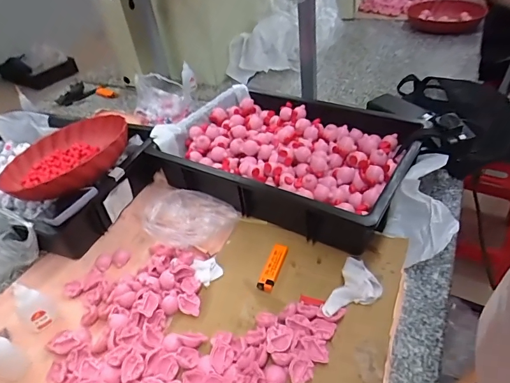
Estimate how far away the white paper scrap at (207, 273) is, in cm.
57.8
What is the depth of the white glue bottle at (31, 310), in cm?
52.4
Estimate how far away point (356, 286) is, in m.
0.507
